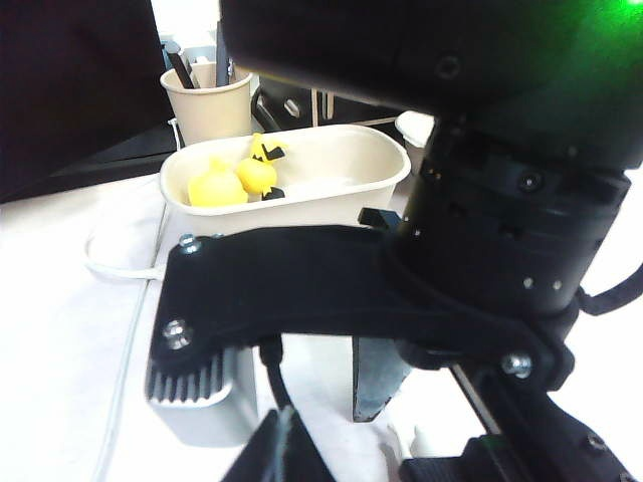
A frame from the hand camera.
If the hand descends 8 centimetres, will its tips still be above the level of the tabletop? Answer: yes
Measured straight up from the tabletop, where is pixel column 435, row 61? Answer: 17.9 centimetres
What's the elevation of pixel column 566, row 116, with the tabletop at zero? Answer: 16.9 centimetres
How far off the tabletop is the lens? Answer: 20.9 centimetres
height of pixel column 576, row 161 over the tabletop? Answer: 15.9 centimetres
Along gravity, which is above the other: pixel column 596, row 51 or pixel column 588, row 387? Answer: pixel column 596, row 51
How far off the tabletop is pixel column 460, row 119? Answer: 16.3 centimetres
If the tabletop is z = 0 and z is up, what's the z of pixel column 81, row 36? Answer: 13.2 centimetres
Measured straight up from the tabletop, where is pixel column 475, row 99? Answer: 17.0 centimetres
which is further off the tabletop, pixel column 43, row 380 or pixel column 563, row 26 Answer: pixel column 563, row 26
